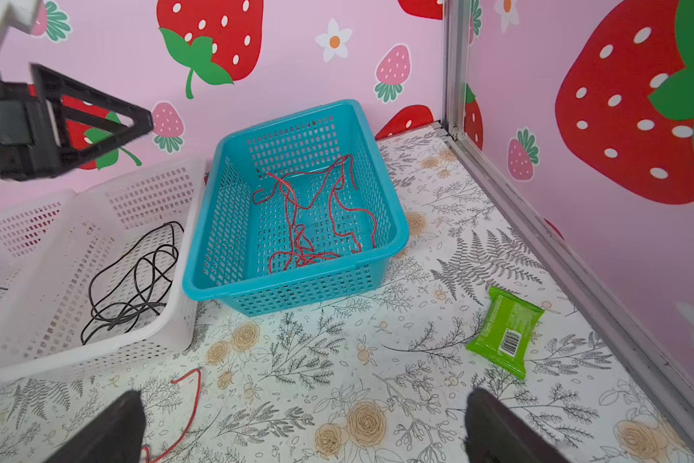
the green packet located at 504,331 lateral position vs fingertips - right 20.6 centimeters
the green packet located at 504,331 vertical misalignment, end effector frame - down 15.8 centimeters
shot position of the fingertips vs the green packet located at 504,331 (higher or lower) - lower
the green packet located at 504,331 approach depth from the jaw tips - 19.9 centimeters
